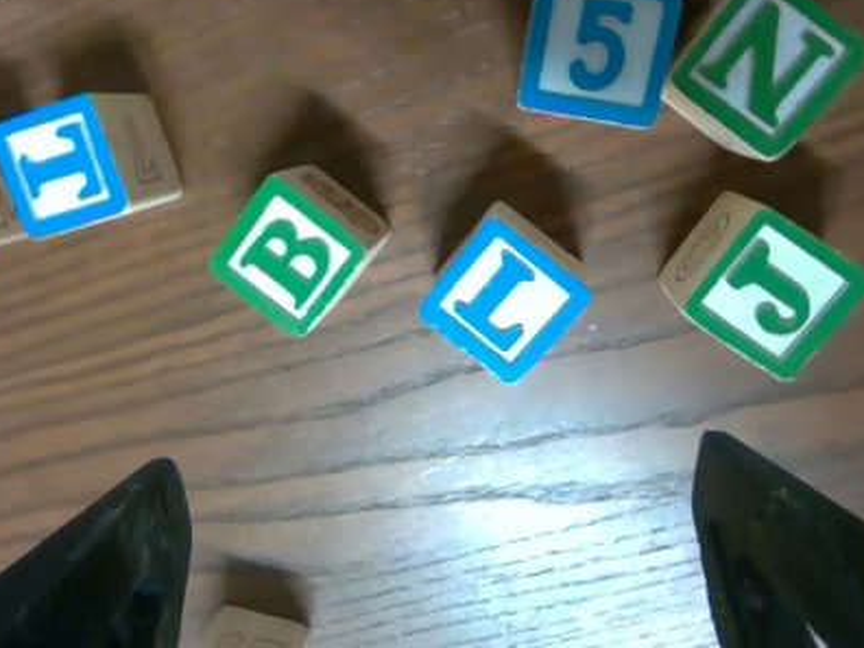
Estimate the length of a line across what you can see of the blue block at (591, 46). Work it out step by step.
Physical span ≈ 3.0 cm
Opposite edges: (530, 36), (669, 60)
Apparent span = √((669 - 530)² + (60 - 36)²) = 141 px
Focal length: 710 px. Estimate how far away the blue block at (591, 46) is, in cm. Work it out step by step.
Depth = focal length · physical span / apparent span = 710 · 3.0 / 141 = 15.1 cm
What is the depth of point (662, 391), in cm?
19.5
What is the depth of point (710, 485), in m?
0.095
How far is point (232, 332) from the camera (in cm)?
21.0
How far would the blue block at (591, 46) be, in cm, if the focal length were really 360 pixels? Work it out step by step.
Depth = focal length · physical span / apparent span = 360 · 3.0 / 141 = 7.7 cm
